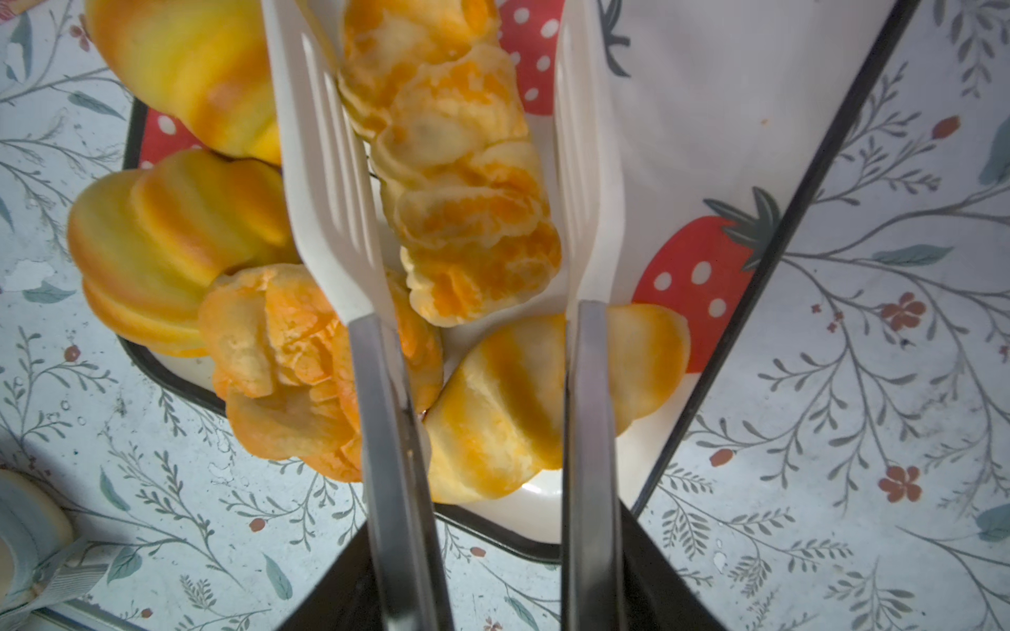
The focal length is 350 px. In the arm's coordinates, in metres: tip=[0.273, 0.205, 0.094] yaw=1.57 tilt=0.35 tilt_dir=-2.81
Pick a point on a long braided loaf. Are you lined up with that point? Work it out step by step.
Long braided loaf: pixel (459, 208)
Spot straight below the gripper: (509, 436)
Gap right in the image ≈ -0.014 m
Gap up in the image ≈ 0.076 m
Image right, in the arm's axes = (cos(yaw), sin(yaw)) = (cos(1.57), sin(1.57)) = (0.001, 1.000)
Image up, in the arm's axes = (-sin(yaw), cos(yaw)) = (-1.000, 0.001)
Move = gap right × image right + gap up × image up = -0.014 × (0.001, 1.000) + 0.076 × (-1.000, 0.001) = (-0.076, -0.014) m
Goal = tip + move = (0.273, 0.205) + (-0.076, -0.014) = (0.197, 0.191) m
Distance to move = √((-0.076)² + (-0.014)²) = 0.077 m
Lined up (within 0.02 m)? 0.077 ≥ 0.02, so no
